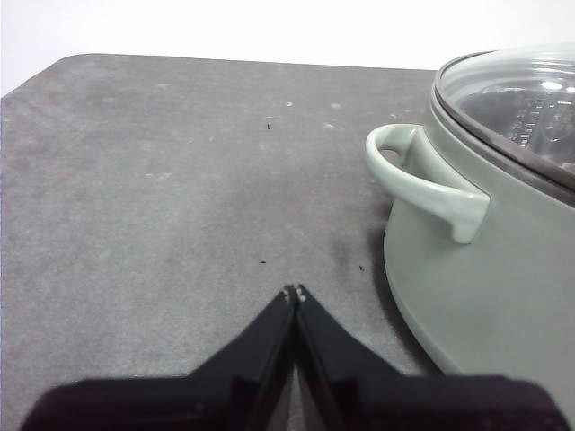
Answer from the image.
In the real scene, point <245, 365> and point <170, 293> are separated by 21 cm, point to point.
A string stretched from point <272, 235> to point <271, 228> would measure 1 cm.
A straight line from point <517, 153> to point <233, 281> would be 20 cm long.
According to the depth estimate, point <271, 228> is 34 cm from the camera.
